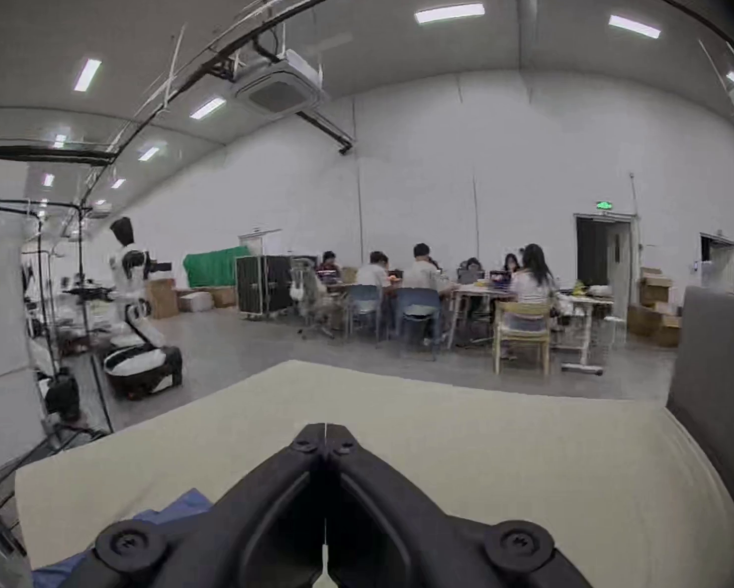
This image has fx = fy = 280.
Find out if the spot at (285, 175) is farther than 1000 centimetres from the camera nope
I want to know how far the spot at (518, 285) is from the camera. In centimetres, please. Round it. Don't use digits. two hundred forty-seven centimetres
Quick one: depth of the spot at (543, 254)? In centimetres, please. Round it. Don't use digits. two hundred forty-one centimetres
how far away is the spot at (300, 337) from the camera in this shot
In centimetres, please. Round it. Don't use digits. four hundred ten centimetres
